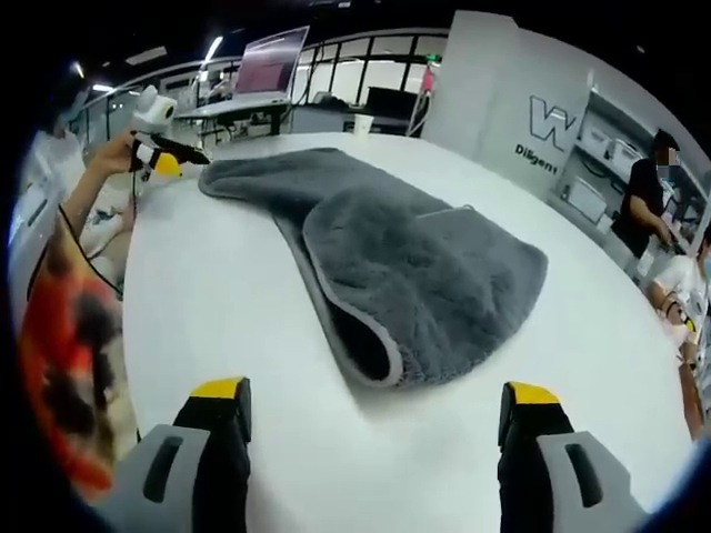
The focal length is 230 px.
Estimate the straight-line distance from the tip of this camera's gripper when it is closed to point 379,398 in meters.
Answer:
0.02

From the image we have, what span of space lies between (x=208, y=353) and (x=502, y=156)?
286.2 cm

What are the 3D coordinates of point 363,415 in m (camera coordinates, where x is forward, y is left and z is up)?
(0.123, 0.003, -0.083)

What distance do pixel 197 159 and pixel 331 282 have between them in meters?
0.39

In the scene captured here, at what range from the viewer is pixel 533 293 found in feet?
0.76

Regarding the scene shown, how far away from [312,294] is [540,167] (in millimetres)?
2737

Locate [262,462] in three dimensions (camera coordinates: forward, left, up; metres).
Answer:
(0.088, 0.057, -0.100)

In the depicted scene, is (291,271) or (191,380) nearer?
(191,380)

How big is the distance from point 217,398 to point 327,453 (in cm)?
6.7

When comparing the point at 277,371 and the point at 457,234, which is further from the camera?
the point at 457,234

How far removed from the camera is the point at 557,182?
170.8 cm

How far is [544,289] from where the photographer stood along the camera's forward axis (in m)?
0.27

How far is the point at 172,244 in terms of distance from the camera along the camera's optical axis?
0.19 metres

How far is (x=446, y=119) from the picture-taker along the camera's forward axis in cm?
217.2

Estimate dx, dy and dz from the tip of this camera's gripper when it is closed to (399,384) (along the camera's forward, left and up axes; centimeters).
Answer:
(1.0, -0.8, -1.3)

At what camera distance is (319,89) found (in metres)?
4.10

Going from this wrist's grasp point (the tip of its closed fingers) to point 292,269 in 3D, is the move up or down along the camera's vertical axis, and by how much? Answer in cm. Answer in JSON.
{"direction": "up", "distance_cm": 6.3}

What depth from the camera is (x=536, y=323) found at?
0.21m

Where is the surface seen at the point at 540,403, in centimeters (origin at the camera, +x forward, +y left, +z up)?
(6.7, -7.0, -5.2)

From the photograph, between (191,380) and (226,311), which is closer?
(191,380)

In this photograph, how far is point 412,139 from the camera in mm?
1017

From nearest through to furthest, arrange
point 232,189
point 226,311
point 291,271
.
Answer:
point 226,311, point 291,271, point 232,189

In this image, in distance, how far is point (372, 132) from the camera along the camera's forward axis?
225.8 centimetres

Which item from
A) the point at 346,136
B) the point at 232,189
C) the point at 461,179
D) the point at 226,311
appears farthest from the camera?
the point at 346,136

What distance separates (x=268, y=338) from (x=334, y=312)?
0.05 meters

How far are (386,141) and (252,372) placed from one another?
88.3cm

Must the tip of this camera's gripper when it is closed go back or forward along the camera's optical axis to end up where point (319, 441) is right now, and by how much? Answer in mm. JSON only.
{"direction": "back", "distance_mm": 21}
